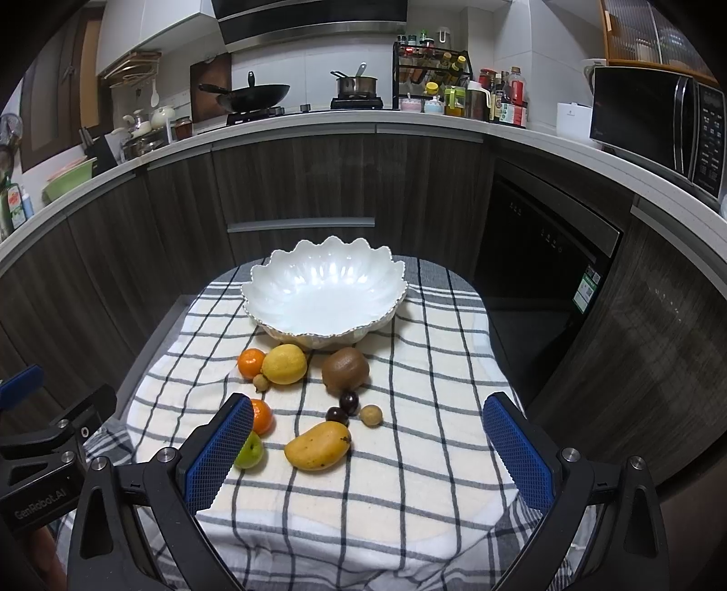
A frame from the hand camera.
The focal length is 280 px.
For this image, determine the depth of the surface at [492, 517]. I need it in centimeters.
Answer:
22 cm
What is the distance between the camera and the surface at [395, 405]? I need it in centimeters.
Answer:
35 cm
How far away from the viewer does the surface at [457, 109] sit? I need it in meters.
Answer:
0.79 m
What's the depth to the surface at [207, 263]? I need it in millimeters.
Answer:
1090 mm
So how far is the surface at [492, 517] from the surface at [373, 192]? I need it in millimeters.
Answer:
938 mm
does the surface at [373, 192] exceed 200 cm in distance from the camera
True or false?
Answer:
false
